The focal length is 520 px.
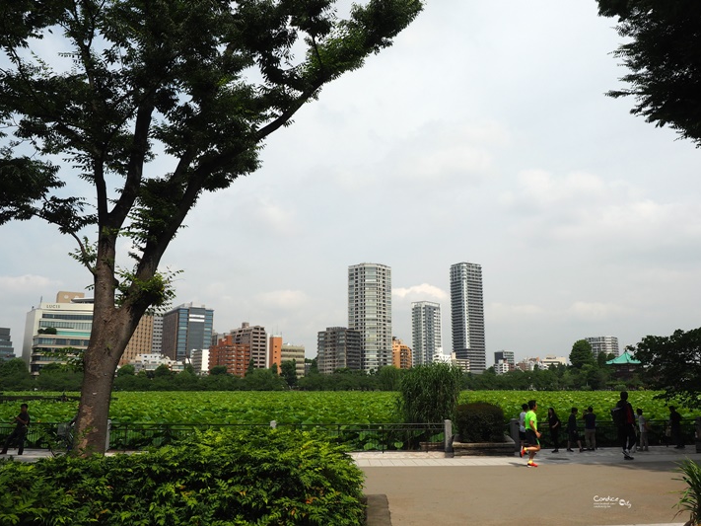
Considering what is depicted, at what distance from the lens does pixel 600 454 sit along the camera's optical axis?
1675 centimetres

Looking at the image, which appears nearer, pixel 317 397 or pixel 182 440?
pixel 182 440

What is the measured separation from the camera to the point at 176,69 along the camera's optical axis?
9826 mm

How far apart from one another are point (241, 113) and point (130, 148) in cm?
226

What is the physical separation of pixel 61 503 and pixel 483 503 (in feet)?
22.6

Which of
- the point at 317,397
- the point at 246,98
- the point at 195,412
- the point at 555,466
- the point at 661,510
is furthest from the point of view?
the point at 317,397

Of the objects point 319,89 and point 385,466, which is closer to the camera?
point 319,89

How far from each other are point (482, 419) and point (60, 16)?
15.6 meters

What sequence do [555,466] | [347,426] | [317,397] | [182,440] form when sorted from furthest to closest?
[317,397] → [347,426] → [555,466] → [182,440]

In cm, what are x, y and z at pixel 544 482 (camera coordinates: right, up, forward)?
(426, -480, 1138)

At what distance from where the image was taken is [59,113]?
9771 mm

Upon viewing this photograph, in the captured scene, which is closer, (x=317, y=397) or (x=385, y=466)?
(x=385, y=466)

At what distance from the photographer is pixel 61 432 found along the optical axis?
16620mm

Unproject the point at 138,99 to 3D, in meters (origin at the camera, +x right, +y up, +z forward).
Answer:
(-4.17, 3.22, 10.34)

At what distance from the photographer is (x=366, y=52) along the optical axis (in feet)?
35.5

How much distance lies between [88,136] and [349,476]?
26.2 ft

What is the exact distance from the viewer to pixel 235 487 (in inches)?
231

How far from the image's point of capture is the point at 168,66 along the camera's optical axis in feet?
32.2

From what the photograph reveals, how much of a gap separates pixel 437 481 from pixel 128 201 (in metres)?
8.86

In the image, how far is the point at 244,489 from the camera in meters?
5.87

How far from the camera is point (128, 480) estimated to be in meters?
5.85

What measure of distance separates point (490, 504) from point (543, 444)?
11.5 meters

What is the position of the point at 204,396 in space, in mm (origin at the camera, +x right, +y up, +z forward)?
(-18527, -16916, 66658)
